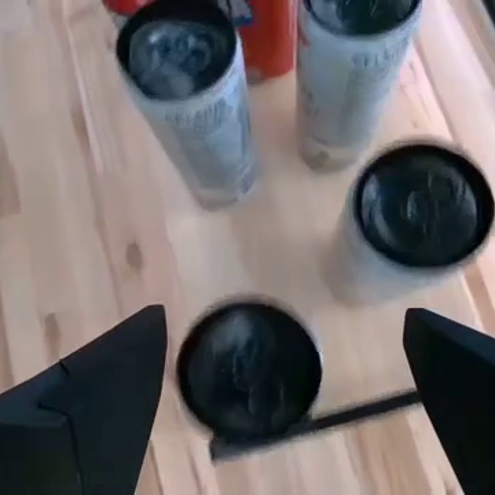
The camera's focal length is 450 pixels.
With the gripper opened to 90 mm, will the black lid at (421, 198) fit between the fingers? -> Yes.
